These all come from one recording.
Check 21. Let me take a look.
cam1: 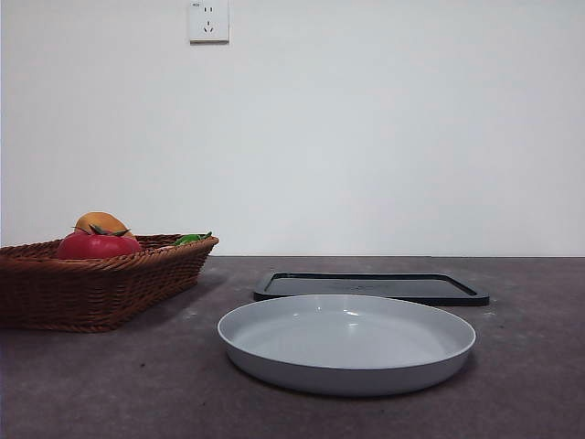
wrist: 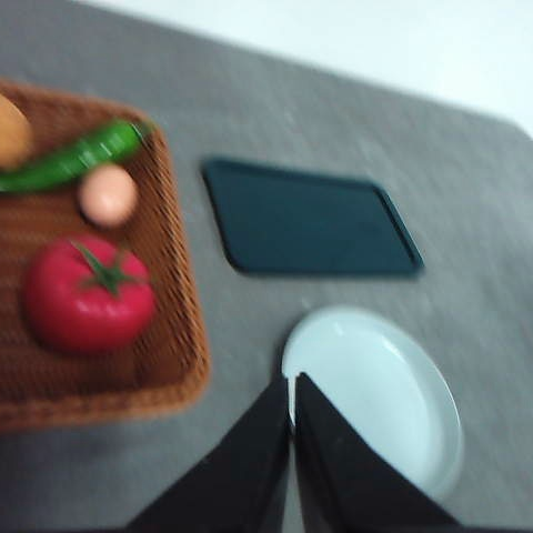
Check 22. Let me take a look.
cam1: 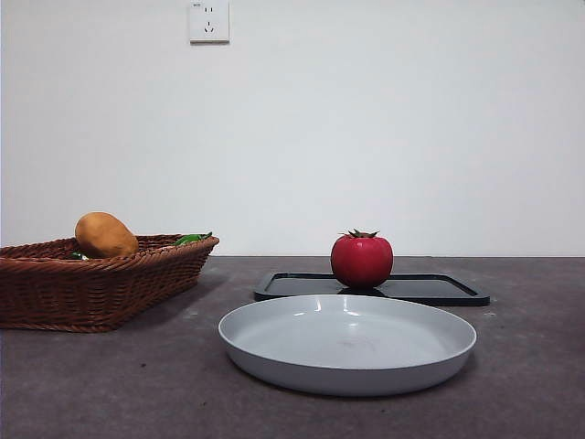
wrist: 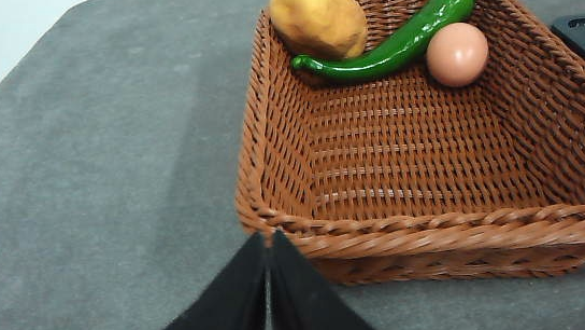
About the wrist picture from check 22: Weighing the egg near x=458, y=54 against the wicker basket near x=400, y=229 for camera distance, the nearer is the wicker basket.
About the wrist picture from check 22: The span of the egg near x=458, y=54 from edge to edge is 42 millimeters.
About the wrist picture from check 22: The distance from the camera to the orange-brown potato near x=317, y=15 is 352 millimeters.
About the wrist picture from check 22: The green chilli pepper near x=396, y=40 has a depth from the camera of 387 millimeters.
